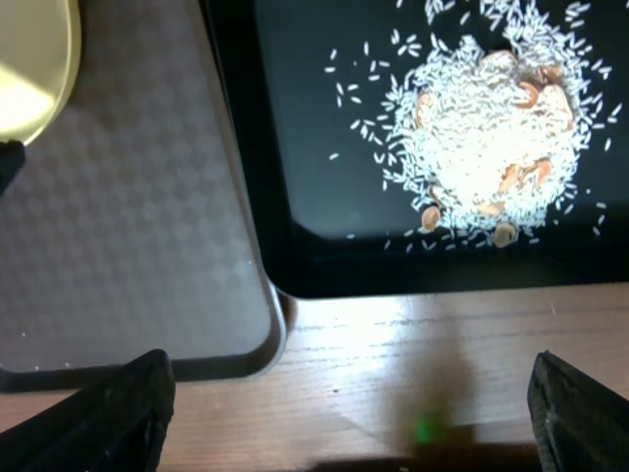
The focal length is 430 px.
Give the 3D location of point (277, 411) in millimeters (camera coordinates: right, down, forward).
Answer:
(-29, 140, 344)

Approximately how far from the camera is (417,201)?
0.846ft

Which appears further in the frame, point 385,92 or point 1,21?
point 1,21

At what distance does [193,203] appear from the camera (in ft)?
0.961

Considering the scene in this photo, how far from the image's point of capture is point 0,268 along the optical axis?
0.346m

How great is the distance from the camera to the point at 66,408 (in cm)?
7.1

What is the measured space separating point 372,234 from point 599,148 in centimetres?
13.9

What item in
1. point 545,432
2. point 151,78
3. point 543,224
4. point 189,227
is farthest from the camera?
point 189,227

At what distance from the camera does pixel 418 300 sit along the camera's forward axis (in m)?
0.285

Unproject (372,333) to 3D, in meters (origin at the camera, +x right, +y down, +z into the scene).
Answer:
(0.042, 0.069, 0.301)

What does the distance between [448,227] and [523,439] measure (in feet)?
0.600

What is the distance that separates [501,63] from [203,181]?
193 millimetres

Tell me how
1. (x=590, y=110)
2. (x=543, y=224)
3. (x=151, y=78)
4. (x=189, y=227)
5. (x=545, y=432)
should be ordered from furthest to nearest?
(x=189, y=227), (x=151, y=78), (x=543, y=224), (x=590, y=110), (x=545, y=432)

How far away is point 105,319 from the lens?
0.344 meters

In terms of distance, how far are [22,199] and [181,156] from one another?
13.1 cm

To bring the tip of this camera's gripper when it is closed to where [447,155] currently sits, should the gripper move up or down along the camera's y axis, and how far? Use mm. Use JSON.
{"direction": "up", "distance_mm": 81}

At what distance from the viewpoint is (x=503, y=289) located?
231 mm

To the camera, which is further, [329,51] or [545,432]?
[329,51]

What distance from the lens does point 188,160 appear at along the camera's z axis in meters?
0.282

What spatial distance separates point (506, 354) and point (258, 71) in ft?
0.807

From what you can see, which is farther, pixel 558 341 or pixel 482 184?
pixel 558 341

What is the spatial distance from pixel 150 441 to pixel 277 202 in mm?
189

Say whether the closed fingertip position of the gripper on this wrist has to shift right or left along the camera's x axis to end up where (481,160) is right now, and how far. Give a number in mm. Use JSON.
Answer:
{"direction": "right", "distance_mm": 88}

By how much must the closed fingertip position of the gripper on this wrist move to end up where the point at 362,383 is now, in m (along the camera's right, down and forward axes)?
(0.030, 0.077, 0.224)

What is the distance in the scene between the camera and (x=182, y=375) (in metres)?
0.339

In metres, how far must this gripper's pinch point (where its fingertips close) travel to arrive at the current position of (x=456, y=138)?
0.182

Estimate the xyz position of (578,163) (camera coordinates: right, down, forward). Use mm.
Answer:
(150, -41, 229)
